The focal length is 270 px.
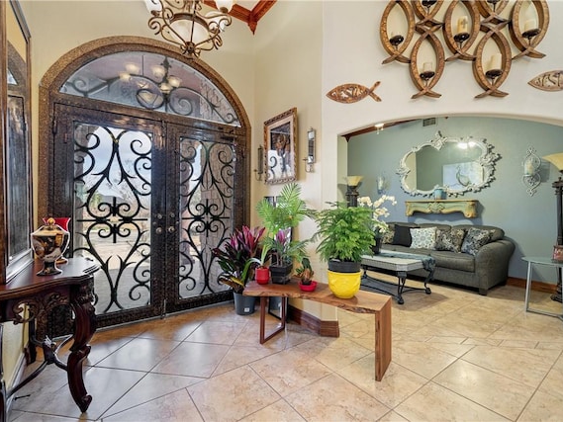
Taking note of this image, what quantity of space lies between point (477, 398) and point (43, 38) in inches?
180

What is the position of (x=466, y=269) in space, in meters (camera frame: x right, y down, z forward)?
(2.78, 0.88, 3.98)

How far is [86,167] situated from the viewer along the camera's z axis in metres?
2.74

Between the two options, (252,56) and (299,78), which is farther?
(252,56)

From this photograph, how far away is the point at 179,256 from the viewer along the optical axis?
3227 millimetres

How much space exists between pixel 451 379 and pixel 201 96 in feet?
12.5

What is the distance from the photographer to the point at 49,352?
199 centimetres

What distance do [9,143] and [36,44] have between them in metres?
1.51

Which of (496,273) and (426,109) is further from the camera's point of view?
(496,273)

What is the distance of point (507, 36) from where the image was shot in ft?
7.79

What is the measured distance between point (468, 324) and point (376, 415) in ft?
6.45

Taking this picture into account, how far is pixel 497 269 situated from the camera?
4.01 metres

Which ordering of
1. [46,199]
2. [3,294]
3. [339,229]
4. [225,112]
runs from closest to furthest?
[3,294]
[339,229]
[46,199]
[225,112]

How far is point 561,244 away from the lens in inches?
140

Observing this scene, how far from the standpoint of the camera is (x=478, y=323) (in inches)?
115

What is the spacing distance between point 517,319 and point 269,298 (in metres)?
2.87

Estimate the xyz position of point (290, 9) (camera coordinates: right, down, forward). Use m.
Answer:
(0.11, -2.34, 3.12)

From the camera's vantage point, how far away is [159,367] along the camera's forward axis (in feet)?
7.11

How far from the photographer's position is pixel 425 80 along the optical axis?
8.15ft

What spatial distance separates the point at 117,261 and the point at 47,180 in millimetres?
983

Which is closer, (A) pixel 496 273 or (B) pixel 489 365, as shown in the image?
(B) pixel 489 365

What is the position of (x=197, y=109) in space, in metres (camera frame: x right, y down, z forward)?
(-1.03, -1.26, 3.35)

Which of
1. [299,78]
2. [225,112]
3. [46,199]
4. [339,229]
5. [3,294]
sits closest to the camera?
[3,294]
